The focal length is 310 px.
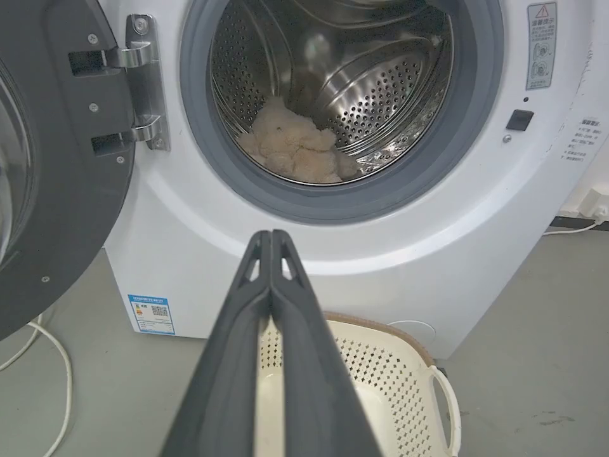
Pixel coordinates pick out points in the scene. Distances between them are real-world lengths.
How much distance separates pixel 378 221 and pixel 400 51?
0.47 m

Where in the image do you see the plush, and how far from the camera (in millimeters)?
(296, 148), 614 millimeters

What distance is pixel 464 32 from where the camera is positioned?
0.33 metres

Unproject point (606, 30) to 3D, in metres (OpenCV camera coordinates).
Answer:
(0.286, -0.188, 0.305)

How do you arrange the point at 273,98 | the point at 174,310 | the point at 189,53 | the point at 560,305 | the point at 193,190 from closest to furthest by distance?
the point at 189,53, the point at 193,190, the point at 174,310, the point at 273,98, the point at 560,305

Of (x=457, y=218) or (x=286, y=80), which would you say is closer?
(x=457, y=218)

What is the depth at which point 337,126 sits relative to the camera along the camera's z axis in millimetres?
738

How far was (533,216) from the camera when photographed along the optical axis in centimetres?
42.5

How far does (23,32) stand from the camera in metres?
0.23

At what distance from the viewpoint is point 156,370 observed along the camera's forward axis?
1.827ft

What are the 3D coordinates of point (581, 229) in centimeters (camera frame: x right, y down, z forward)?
(90.7, 0.3, 106.4)

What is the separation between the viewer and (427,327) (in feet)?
1.85

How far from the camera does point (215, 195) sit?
0.43 metres

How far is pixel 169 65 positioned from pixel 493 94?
0.35 m

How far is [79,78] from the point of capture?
268 millimetres

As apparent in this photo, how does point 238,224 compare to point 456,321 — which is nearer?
point 238,224

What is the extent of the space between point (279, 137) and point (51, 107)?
0.39 metres

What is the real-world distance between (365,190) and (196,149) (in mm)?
240
